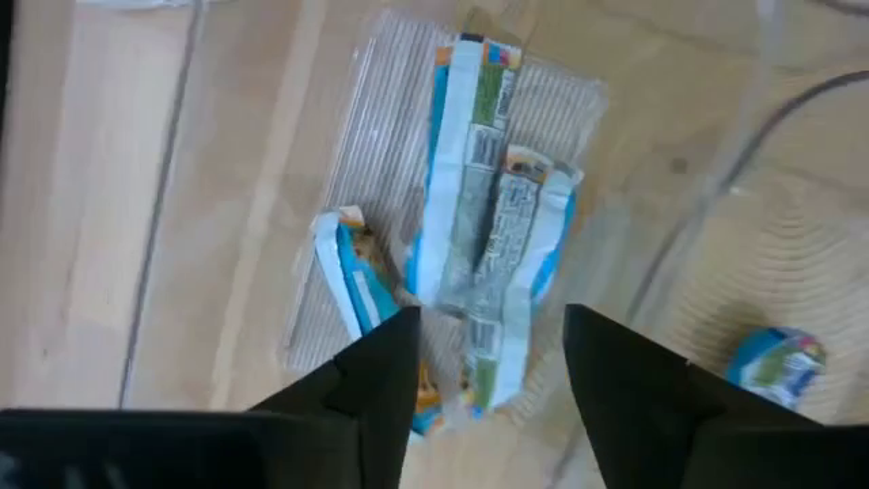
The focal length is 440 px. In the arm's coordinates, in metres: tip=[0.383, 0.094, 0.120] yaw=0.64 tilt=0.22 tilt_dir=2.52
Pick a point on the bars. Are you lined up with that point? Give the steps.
Bars: at (511, 234)
Spot straight below the gripper: (475, 258)
Gap right in the image ≈ 0.017 m
Gap up in the image ≈ 0.012 m
Image right, in the arm's axes = (cos(yaw), sin(yaw)) = (cos(0.64), sin(0.64)) = (0.802, 0.597)
Image up, in the arm's axes = (-sin(yaw), cos(yaw)) = (-0.597, 0.802)
Move = gap right × image right + gap up × image up = 0.017 × (0.802, 0.597) + 0.012 × (-0.597, 0.802) = (0.006, 0.020) m
New position = tip + move = (0.383, 0.094) + (0.006, 0.020) = (0.389, 0.114) m
Distance to move = √(0.006² + 0.020²) = 0.021 m
Lined up (within 0.02 m)? 0.021 ≥ 0.02, so no
